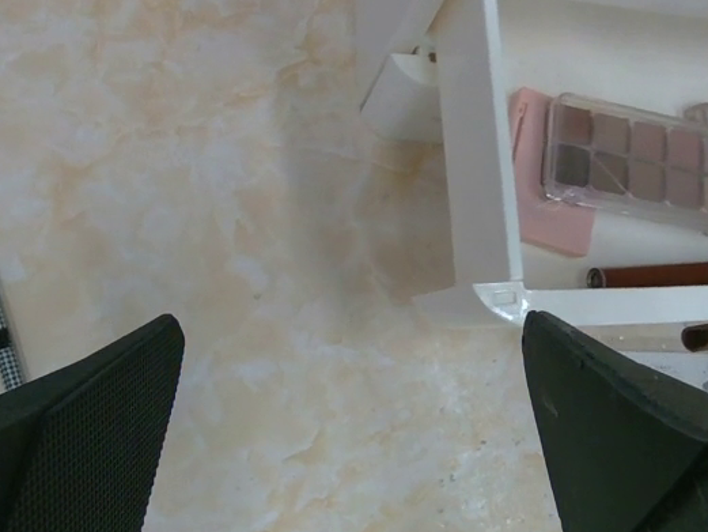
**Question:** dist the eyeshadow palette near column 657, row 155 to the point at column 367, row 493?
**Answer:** 23.7 cm

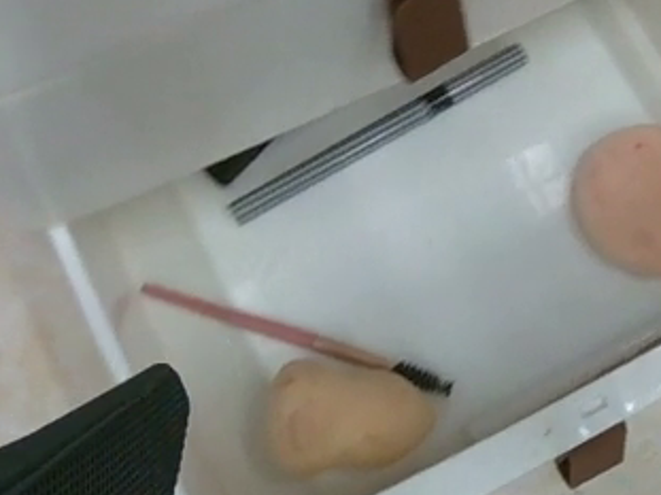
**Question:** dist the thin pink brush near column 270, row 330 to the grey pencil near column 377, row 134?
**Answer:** 8.4 cm

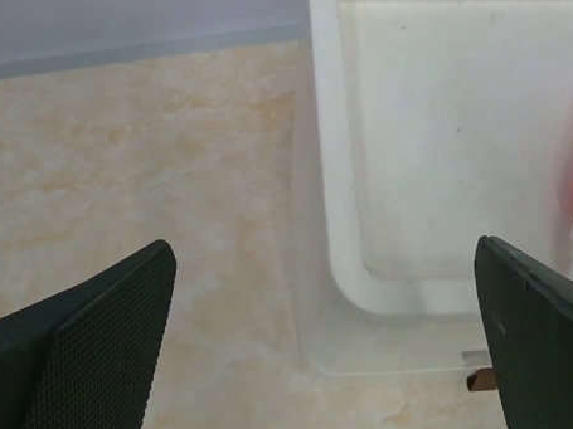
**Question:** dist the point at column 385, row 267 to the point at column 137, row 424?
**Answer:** 13.8 cm

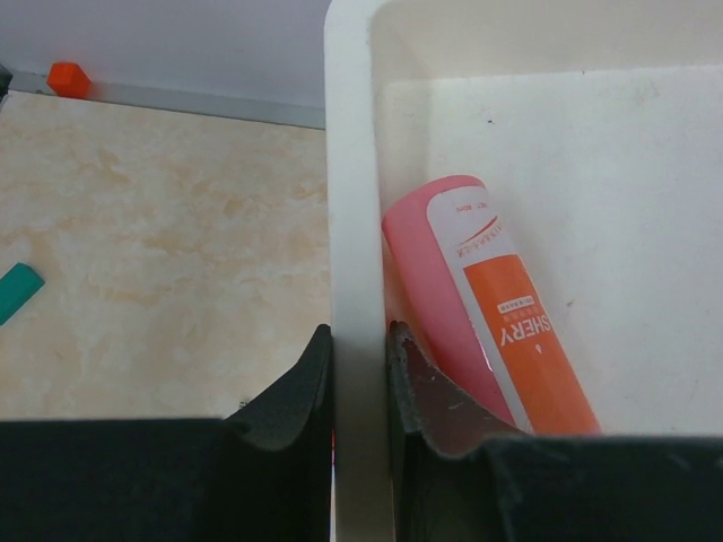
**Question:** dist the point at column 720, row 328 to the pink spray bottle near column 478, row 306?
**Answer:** 9.0 cm

